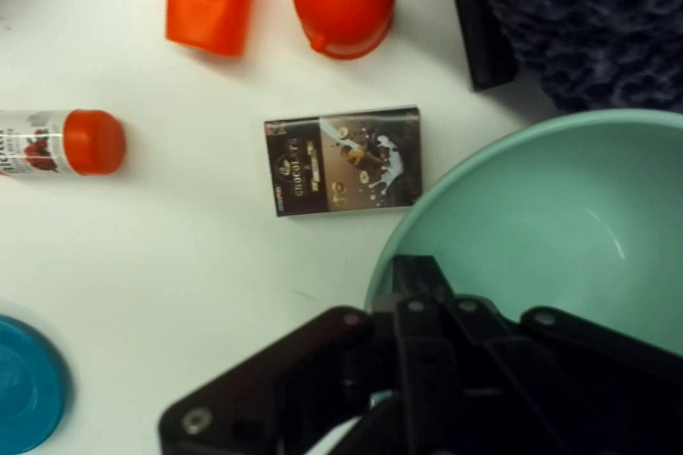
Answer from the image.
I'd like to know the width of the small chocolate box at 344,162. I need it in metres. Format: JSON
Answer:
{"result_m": 0.047}
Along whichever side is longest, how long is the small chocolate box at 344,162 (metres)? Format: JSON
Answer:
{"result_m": 0.074}
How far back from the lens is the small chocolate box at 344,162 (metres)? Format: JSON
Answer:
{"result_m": 0.226}
